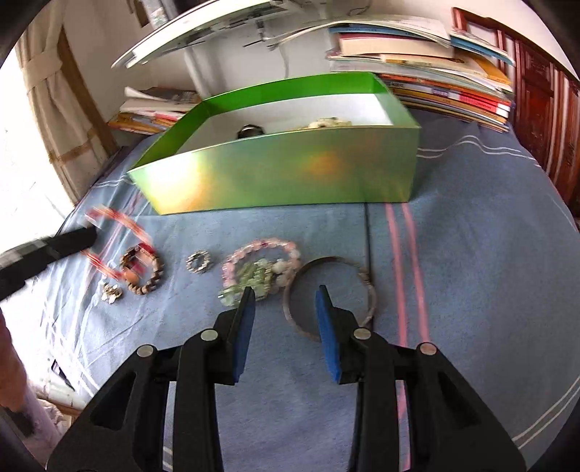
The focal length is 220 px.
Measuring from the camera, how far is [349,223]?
176mm

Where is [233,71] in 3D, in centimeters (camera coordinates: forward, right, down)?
(47.6, -14.7, -44.9)

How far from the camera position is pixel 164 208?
231 mm

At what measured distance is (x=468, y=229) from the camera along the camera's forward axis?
14.2cm

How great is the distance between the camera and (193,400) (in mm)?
45

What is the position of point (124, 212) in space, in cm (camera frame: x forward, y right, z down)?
(28.3, -25.8, -3.6)

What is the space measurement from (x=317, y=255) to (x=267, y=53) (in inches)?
21.58

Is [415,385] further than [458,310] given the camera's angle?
No

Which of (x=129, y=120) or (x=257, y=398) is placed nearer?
(x=257, y=398)

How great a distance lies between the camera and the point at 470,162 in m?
0.180

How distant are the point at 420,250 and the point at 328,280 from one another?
0.073m

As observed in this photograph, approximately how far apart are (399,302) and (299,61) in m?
0.574

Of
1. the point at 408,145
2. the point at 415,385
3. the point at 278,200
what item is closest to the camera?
the point at 415,385

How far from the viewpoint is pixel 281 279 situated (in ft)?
0.515

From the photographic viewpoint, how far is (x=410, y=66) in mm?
212

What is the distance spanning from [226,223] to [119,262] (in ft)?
0.502

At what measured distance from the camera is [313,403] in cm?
10.1

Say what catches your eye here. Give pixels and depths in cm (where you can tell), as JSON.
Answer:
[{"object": "small trinket", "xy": [111, 292], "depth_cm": 17.5}, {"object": "brown bead bracelet", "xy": [152, 276]}, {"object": "thin metal bangle", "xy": [364, 280]}, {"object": "small silver ring", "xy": [198, 262]}, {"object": "pink bead bracelet", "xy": [261, 254]}]
